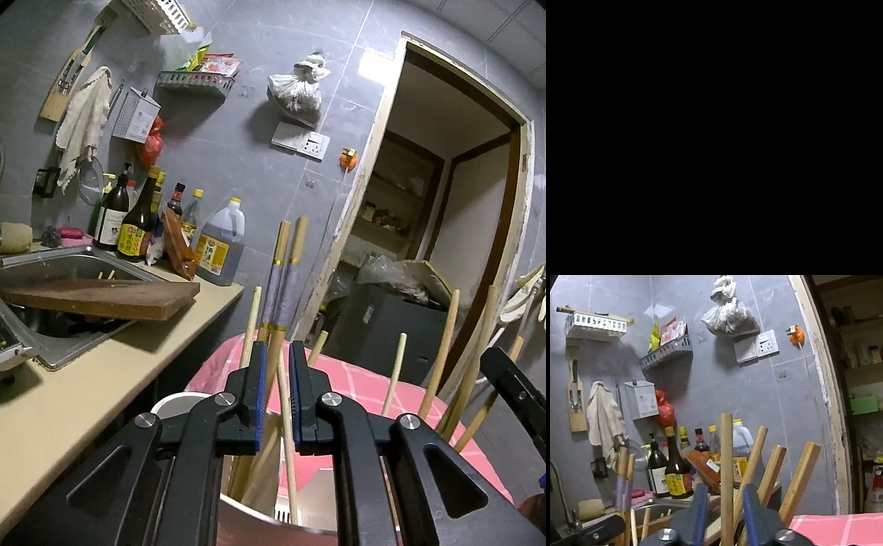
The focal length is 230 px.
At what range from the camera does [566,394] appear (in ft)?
2.47

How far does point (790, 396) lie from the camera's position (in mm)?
777

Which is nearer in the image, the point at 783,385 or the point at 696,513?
the point at 696,513

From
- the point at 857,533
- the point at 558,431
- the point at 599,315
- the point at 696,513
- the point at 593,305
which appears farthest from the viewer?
the point at 593,305

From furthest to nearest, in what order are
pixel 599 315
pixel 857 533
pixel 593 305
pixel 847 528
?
1. pixel 593 305
2. pixel 599 315
3. pixel 847 528
4. pixel 857 533

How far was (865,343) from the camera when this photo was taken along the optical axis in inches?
64.95

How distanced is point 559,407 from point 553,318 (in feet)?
1.25

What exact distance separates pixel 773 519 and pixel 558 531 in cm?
58.4

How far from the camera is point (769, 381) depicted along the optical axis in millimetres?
818

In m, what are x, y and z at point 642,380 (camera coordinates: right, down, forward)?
(-0.357, -0.147, 1.067)

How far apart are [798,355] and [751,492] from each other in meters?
0.73

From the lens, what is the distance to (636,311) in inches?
43.52

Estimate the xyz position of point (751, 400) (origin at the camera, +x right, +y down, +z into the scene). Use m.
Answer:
(0.131, -0.037, 0.864)

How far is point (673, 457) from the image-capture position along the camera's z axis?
2.774 feet

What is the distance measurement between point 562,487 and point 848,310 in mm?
2297

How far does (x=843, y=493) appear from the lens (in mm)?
674

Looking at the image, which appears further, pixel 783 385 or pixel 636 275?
pixel 636 275

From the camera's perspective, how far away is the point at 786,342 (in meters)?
0.78

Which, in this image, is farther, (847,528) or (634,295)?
(634,295)

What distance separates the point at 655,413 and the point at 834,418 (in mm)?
732

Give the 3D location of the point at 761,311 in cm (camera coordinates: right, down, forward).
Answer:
(16.8, -38.4, 82.4)

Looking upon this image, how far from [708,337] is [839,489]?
79.5 centimetres

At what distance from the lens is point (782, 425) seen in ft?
2.61
